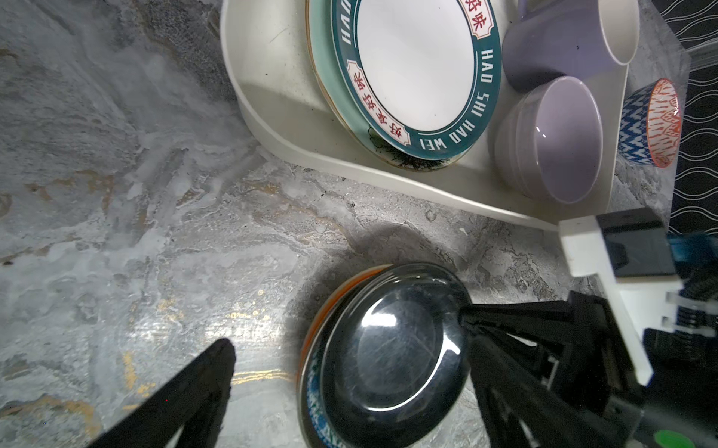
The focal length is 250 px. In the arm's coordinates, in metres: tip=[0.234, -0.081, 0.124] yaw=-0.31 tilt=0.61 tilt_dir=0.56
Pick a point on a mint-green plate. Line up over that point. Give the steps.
Mint-green plate: at (322, 69)
Going straight down, the gripper lands at: (290, 277)
Gap right in the picture ≈ 0.017 m
Gap up in the picture ≈ 0.146 m
Picture right, in the arm's axes = (cos(yaw), sin(yaw)) = (cos(-0.31), sin(-0.31)) = (0.952, -0.305)
Picture up, in the arm's axes = (-sin(yaw), cos(yaw)) = (0.305, 0.952)
Move = gap right * picture right + gap up * picture up = 0.017 * (0.952, -0.305) + 0.146 * (0.305, 0.952) = (0.061, 0.134) m
Target = tip + move = (0.234, -0.081) + (0.061, 0.134) = (0.295, 0.053) m
Distance to move = sqrt(0.061^2 + 0.134^2) = 0.147 m
Lined up to begin with (within 0.02 m)? 0.147 >= 0.02, so no
